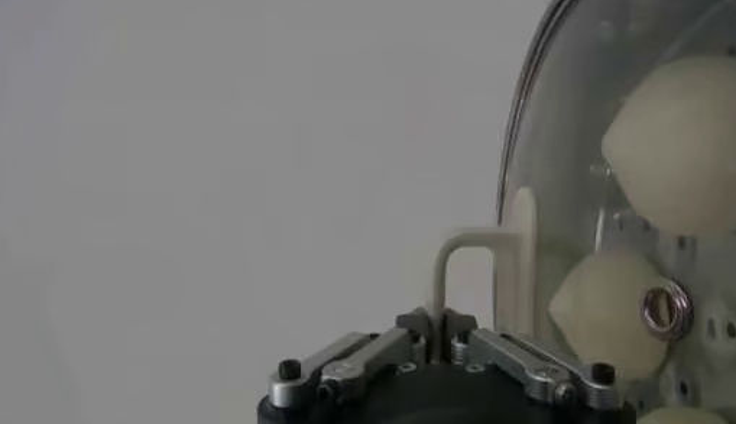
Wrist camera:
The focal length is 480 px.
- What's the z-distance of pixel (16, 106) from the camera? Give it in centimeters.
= 58.5
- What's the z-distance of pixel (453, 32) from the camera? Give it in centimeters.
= 57.7
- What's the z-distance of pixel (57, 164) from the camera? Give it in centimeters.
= 58.2
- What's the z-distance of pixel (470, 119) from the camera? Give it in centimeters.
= 57.2
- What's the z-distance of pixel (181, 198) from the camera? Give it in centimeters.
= 57.4
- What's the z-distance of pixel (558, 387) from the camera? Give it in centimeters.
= 14.4
